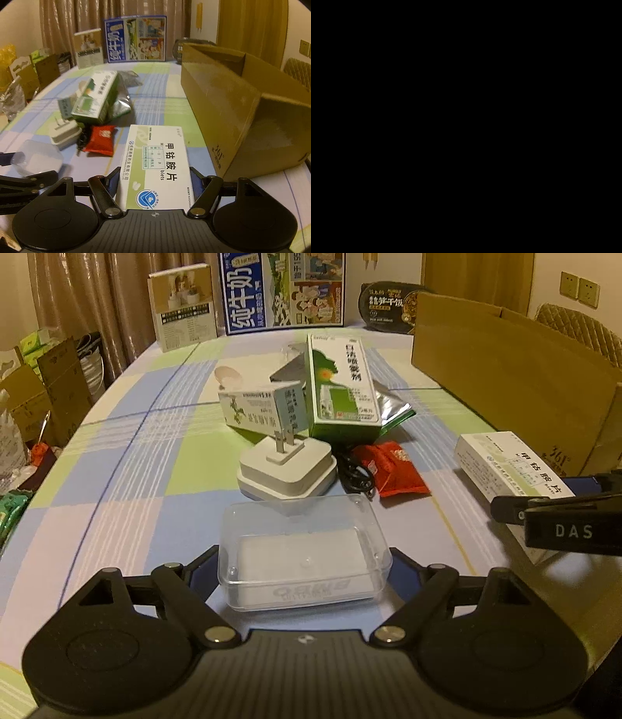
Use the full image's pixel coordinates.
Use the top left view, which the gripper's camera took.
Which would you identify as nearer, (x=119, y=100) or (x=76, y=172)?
(x=76, y=172)

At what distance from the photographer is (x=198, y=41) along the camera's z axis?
506mm

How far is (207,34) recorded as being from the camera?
2.372ft

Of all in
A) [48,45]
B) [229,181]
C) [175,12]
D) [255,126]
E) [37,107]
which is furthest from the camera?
[48,45]

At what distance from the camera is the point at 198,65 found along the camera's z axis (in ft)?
0.754

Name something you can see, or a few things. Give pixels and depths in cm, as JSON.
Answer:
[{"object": "open brown cardboard box", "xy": [233, 109], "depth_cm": 13.5}]

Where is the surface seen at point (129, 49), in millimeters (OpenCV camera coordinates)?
(-113, -386, 576)

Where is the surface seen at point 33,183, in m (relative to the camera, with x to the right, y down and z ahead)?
(-0.126, 0.051, 0.107)

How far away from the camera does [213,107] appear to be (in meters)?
0.189

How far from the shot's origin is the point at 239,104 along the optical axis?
0.401 feet

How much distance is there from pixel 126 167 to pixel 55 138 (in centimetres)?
16.4

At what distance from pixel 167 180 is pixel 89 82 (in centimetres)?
23.9

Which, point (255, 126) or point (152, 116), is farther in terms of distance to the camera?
point (152, 116)

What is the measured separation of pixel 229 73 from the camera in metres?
0.133

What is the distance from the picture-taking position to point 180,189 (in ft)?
0.379

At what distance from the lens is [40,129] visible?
267mm

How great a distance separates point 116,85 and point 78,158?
0.159m

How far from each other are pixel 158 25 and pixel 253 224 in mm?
673
